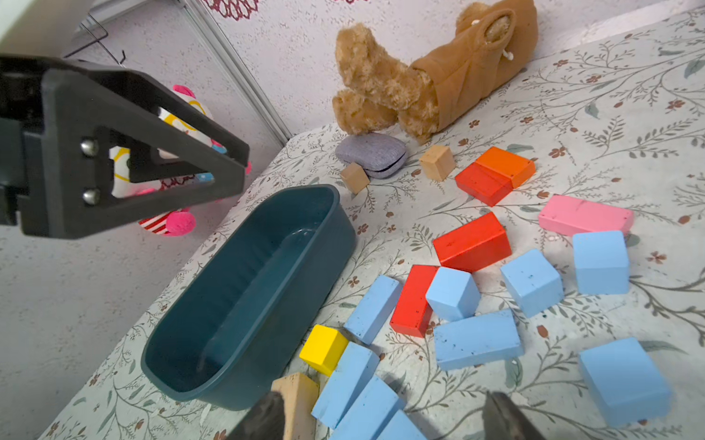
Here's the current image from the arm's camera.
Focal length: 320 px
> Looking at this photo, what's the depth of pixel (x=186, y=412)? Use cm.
35.3cm
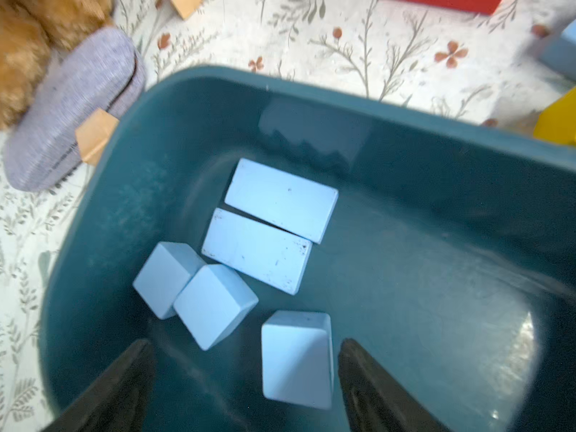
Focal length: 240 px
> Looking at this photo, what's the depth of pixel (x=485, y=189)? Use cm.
9.0cm
